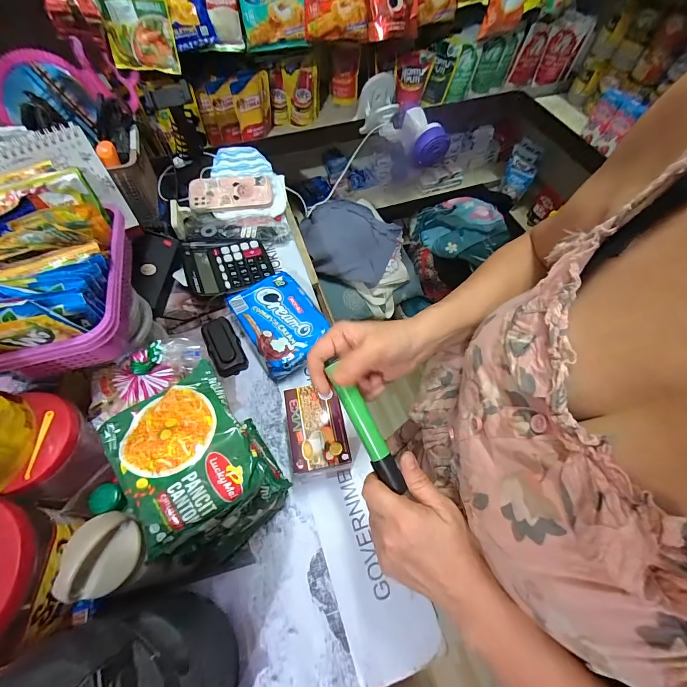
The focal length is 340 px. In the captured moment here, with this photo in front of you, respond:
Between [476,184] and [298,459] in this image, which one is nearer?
[298,459]

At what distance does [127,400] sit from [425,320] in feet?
1.171

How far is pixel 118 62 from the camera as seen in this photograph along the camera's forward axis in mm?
621

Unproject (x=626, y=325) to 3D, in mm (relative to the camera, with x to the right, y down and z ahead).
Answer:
(167, -10, 200)

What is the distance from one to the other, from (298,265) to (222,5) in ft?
1.535

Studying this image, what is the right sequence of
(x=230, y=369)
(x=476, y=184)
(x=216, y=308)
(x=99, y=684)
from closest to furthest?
(x=99, y=684) < (x=230, y=369) < (x=216, y=308) < (x=476, y=184)

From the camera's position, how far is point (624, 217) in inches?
8.24

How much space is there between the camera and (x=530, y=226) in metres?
1.158

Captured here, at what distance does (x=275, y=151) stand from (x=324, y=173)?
37.7 centimetres

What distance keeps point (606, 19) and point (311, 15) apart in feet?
2.672

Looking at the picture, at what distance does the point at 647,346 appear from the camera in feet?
0.621

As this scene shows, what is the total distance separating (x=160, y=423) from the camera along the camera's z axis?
0.331 meters

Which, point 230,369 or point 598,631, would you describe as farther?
point 230,369

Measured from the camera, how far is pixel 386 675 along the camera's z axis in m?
0.382

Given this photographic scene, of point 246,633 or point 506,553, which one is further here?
point 246,633

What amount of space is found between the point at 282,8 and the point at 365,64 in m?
0.291

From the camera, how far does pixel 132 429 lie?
33.3cm

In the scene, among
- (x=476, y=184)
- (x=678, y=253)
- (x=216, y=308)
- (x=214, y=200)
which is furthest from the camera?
(x=476, y=184)

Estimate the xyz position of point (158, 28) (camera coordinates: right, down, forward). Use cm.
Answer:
(-32.4, -55.0, 59.5)

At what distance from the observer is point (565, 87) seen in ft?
3.294

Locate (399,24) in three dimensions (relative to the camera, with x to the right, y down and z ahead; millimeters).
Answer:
(110, -632, 674)

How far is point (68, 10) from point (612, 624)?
36.71 inches

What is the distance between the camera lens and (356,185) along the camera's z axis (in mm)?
1205
